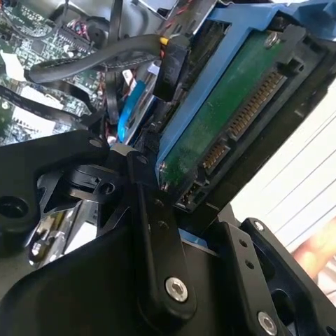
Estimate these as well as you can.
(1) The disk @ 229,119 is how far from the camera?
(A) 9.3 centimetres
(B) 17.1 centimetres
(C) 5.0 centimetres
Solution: A
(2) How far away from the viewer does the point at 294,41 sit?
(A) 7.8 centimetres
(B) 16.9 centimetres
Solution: A
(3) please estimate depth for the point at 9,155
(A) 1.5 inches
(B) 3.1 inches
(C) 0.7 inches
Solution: B
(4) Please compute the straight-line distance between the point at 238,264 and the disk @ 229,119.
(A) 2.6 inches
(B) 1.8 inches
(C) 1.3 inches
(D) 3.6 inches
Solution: B
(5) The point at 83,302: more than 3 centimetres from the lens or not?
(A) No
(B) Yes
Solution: B
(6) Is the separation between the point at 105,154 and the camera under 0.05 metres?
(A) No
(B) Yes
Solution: A
